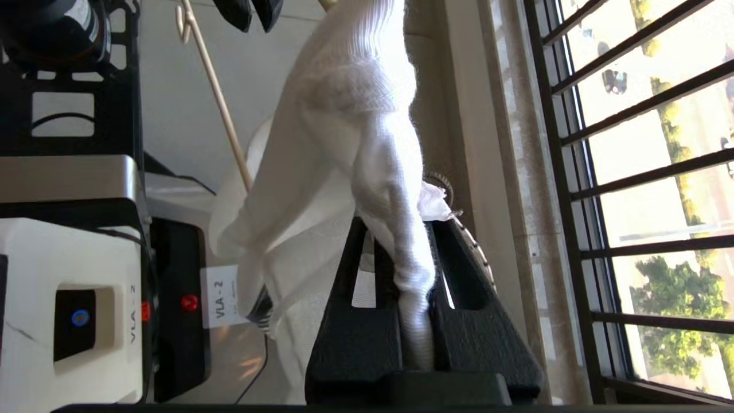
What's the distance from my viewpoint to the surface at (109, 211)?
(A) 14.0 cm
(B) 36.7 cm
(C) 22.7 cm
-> B
